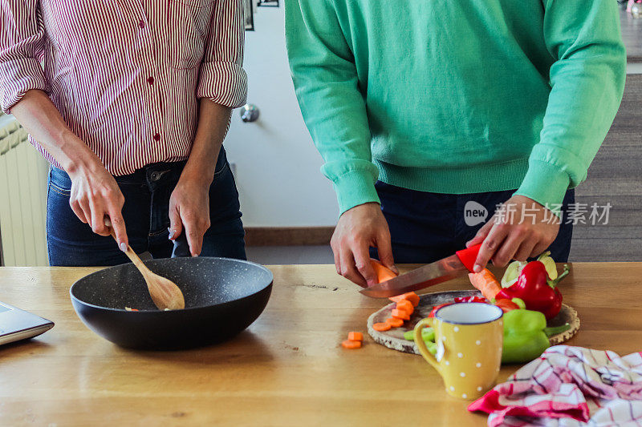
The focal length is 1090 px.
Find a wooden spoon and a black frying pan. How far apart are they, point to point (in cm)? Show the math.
Wooden spoon: at (155, 282), depth: about 163.0 cm
Black frying pan: at (176, 329), depth: about 147.0 cm
Gap in the image plane: about 7.5 cm
Depth gap = 163.0 - 147.0 = 16.0 cm
Distance = sqrt(gap in the image plane^2 + depth gap^2) = sqrt(7.5^2 + 16.0^2) = 17.7 cm
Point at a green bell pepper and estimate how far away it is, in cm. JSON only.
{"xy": [526, 336], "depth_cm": 141.9}
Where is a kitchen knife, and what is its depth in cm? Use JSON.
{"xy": [426, 274], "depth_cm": 157.5}
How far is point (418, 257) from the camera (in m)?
1.934
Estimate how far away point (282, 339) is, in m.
1.542
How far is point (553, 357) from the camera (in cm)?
136.6
